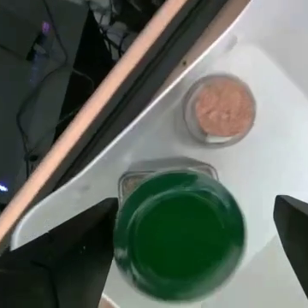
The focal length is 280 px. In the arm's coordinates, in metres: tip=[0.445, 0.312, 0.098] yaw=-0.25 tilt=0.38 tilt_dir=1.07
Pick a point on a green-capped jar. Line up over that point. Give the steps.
Green-capped jar: pixel (180, 235)
Spot straight below the gripper: (194, 205)
Offset right in the image ≈ -0.009 m
Offset up in the image ≈ -0.006 m
Image right, in the arm's axes = (cos(yaw), sin(yaw)) = (cos(-0.25), sin(-0.25)) = (0.969, -0.247)
Image up, in the arm's axes = (-sin(yaw), cos(yaw)) = (0.247, 0.969)
Move = offset right × image right + offset up × image up = -0.009 × (0.969, -0.247) + (-0.006) × (0.247, 0.969) = (-0.010, -0.004) m
Target = tip + move = (0.445, 0.312) + (-0.010, -0.004) = (0.435, 0.308) m
Length of the move = √((-0.010)² + (-0.004)²) = 0.011 m
Already lined up (within 0.02 m)? 0.011 < 0.02, so yes
